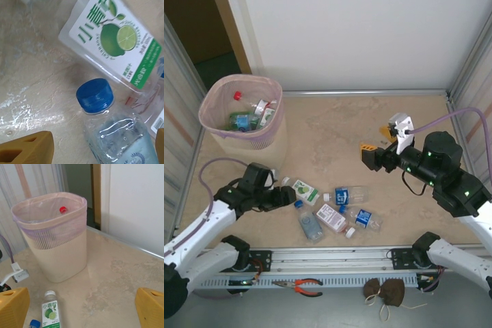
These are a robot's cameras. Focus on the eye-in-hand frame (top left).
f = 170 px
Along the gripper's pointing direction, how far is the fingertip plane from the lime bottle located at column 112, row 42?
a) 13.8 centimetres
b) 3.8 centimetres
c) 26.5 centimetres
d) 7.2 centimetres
d
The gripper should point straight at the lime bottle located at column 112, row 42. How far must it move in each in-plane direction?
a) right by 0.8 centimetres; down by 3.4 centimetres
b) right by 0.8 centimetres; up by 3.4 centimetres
b
